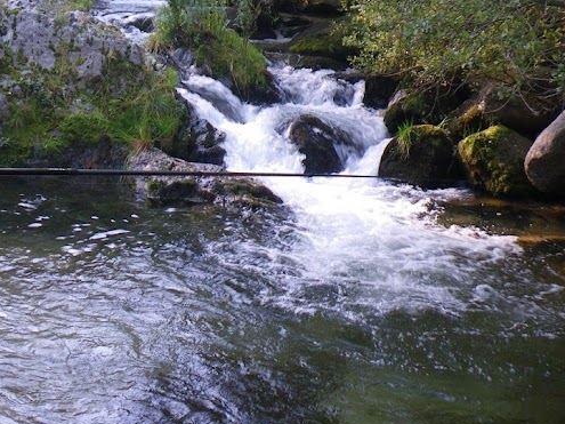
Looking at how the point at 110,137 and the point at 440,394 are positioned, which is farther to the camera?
the point at 110,137

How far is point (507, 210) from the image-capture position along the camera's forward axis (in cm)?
1076

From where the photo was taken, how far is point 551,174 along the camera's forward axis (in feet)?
35.3

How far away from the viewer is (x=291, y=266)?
8.03 metres

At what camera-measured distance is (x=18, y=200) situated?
949 cm

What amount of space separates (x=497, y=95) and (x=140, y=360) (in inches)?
325

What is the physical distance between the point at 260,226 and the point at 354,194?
2325mm

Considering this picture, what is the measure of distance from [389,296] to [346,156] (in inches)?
217

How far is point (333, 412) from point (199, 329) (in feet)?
4.91

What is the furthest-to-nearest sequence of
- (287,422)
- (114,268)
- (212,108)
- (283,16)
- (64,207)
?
(283,16)
(212,108)
(64,207)
(114,268)
(287,422)

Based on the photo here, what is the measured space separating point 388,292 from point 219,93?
6878mm

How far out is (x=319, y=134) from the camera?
41.2 ft

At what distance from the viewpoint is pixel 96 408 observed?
4870mm

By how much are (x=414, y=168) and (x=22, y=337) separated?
25.8 feet

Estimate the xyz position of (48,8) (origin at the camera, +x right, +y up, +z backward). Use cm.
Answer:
(-407, 353, -1187)

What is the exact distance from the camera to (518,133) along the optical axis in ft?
39.5

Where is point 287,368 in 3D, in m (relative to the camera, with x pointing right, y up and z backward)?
(0.01, -1.18, -5.80)

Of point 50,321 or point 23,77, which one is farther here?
point 23,77

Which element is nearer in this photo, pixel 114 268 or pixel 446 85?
pixel 114 268

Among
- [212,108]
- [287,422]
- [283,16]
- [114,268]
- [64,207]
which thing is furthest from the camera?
[283,16]

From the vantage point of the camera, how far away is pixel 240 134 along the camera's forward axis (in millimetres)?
12550

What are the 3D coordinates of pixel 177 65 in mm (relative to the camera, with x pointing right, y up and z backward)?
(-2093, 2915, -14067)

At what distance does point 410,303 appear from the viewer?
7.38 metres
